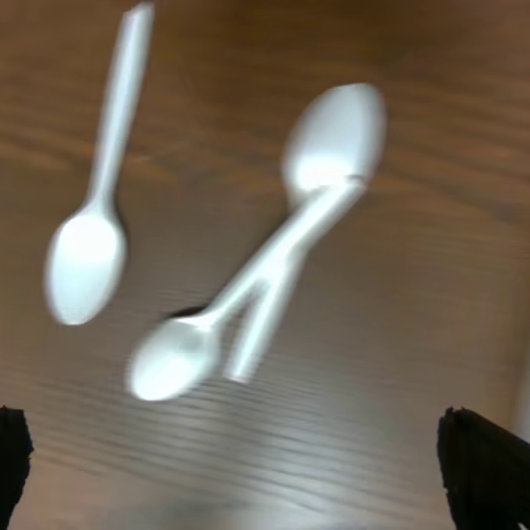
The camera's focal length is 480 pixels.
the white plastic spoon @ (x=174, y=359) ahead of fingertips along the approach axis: 14.4 centimeters
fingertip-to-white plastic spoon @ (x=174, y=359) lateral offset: 2.9 centimeters to the left
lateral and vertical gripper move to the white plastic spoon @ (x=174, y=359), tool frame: 2.9 centimeters to the left, then 9.1 centimeters down
